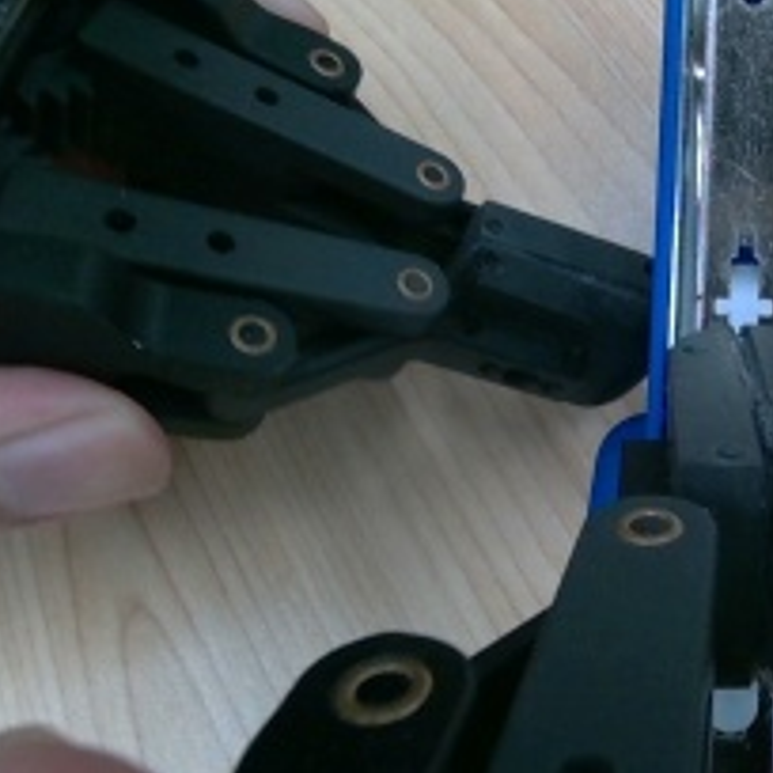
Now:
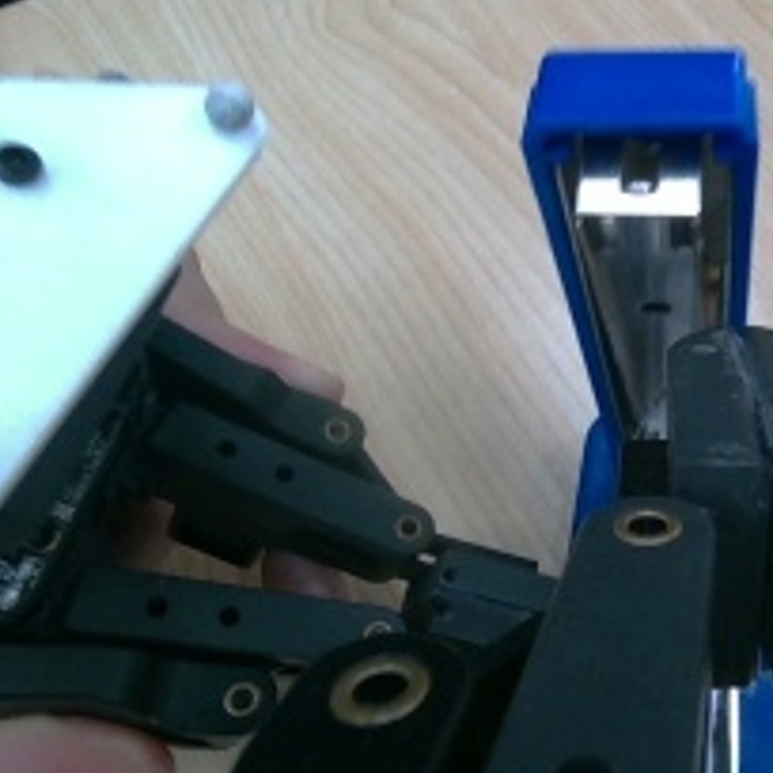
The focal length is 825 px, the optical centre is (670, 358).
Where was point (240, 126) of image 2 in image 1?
out of view
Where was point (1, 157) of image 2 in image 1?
out of view
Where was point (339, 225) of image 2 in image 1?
hidden
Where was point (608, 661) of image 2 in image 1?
on the gripper
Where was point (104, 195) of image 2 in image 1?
out of view
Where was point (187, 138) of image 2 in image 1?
out of view
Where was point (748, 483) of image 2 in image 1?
on the gripper
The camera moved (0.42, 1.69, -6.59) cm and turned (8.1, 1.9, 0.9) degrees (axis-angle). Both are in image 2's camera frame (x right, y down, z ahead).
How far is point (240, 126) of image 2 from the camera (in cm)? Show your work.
Same point in image 1: out of view, so can't triangulate
Depth by eye ≈ 10.3 cm
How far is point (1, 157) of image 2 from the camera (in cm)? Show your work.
Same point in image 1: out of view, so can't triangulate
Depth by eye ≈ 8.4 cm
